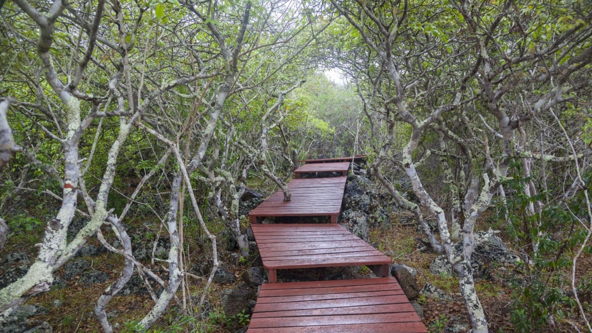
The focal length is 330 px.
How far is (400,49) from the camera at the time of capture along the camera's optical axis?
591cm

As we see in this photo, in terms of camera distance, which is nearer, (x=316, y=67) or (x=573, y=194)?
(x=573, y=194)

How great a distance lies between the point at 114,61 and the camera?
3.32m

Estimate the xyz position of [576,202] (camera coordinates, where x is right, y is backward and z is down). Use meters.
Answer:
(2.42, -2.88, 0.31)

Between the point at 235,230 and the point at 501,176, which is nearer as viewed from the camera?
the point at 501,176

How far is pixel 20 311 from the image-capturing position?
4203 mm

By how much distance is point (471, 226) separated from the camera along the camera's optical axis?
363cm

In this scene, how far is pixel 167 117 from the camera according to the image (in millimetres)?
2588

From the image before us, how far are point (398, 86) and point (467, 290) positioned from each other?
2.39m

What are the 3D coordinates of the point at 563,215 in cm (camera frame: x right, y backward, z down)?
(215, -268, 40)

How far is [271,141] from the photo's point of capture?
9.83 m

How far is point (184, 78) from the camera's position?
9.37 ft

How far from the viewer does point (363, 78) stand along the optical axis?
332 inches

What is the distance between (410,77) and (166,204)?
197 inches

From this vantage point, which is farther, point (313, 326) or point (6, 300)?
point (313, 326)

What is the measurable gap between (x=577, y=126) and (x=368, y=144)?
3795 millimetres

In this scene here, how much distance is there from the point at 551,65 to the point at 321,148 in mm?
9579

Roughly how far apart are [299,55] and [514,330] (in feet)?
19.2

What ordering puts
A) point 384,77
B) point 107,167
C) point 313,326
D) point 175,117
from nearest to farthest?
1. point 107,167
2. point 313,326
3. point 175,117
4. point 384,77

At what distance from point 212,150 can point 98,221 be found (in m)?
3.21

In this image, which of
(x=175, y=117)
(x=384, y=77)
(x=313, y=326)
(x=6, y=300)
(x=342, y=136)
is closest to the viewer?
(x=6, y=300)

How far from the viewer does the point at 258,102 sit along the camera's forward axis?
7098mm

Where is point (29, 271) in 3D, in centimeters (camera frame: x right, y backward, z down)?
(-128, -160, 50)
